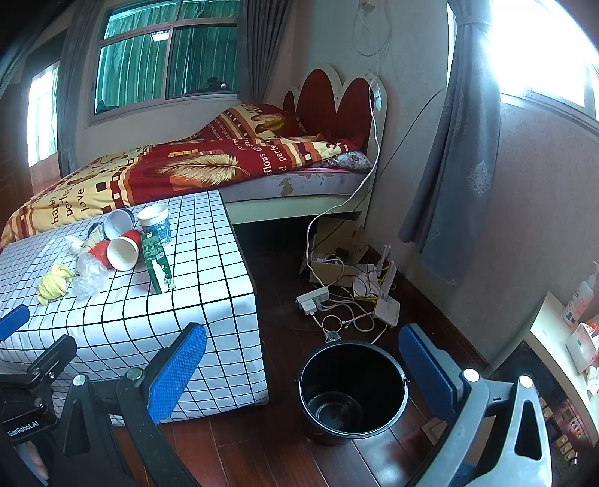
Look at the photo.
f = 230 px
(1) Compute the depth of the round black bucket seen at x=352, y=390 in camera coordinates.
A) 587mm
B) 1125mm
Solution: A
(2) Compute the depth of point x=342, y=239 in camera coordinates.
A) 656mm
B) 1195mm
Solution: B
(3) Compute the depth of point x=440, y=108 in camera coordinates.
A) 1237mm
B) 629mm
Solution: B
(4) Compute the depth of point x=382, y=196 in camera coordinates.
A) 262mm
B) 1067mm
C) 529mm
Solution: B
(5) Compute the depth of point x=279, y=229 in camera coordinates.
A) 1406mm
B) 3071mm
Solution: A
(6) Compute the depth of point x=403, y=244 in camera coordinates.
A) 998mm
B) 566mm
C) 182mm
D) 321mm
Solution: A
